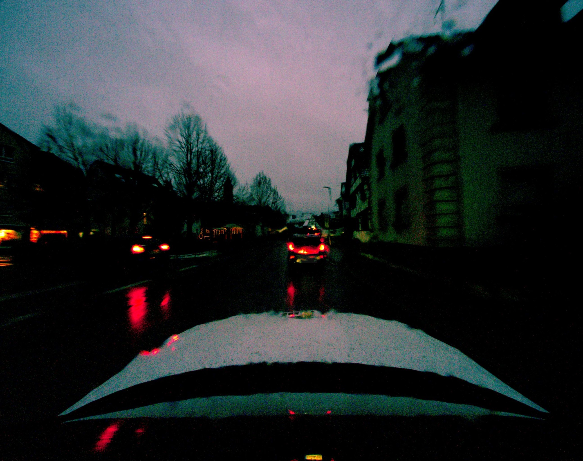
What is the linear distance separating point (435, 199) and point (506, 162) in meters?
2.21

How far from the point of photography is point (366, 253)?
11951 mm

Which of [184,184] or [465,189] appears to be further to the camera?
[184,184]

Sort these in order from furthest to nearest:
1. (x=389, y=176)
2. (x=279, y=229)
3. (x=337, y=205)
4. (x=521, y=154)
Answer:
(x=279, y=229) → (x=337, y=205) → (x=389, y=176) → (x=521, y=154)

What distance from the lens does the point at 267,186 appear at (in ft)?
127

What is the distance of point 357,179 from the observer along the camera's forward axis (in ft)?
60.7

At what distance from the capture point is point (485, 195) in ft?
20.8

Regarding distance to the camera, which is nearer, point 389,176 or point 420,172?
point 420,172

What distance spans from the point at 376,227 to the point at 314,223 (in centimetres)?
4031

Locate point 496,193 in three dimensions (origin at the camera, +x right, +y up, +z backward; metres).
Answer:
(5.84, 1.04, -6.33)

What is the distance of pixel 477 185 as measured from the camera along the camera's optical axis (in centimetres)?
639

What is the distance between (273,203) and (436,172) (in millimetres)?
31568

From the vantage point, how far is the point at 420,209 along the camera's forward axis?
7.37m

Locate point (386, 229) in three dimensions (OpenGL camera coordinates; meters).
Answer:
(4.55, -0.02, -10.91)

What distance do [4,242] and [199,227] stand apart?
29.0m

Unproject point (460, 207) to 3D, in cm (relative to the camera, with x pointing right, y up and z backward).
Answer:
(482, 63, -637)

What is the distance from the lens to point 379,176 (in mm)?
11673

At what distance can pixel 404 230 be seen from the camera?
883 cm

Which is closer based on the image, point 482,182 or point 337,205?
point 482,182

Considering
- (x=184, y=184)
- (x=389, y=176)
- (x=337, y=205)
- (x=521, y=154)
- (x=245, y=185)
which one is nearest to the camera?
(x=521, y=154)

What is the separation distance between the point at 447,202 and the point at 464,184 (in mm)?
673

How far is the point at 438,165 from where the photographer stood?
255 inches

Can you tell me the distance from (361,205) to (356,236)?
3.83 m
